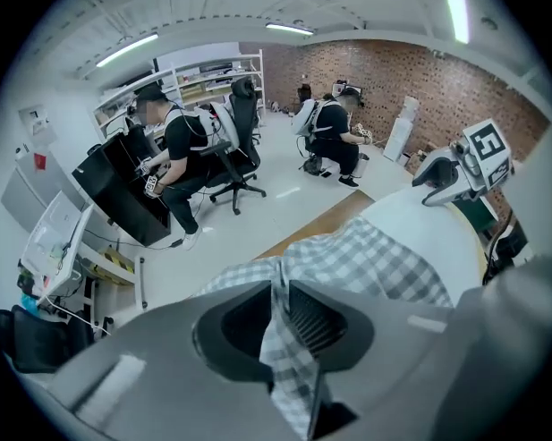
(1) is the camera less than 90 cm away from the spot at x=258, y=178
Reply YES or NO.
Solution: NO.
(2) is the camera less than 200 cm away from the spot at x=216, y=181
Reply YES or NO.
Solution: YES.
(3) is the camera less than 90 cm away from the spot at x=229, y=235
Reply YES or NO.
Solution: NO.
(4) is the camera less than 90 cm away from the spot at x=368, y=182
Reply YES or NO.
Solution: NO.
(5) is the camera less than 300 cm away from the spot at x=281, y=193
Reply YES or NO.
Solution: YES.
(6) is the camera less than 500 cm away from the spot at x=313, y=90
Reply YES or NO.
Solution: YES.
